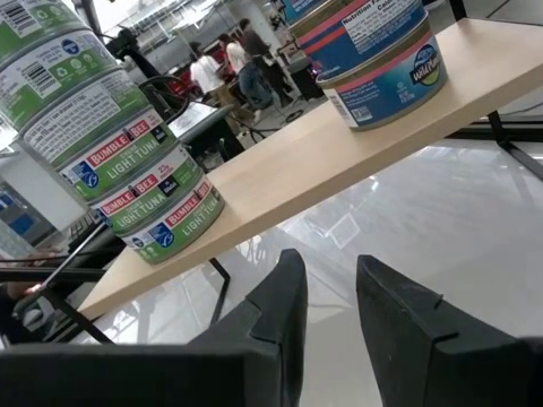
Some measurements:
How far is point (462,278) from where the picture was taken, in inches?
The depth is 13.1 inches.
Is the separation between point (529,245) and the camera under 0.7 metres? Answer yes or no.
yes
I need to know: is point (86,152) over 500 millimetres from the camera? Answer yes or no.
no
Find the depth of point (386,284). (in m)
Close to 0.081 metres.
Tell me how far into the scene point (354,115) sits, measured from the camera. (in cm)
Somewhere near 27.5 centimetres.
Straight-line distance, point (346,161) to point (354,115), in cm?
4.0 centimetres
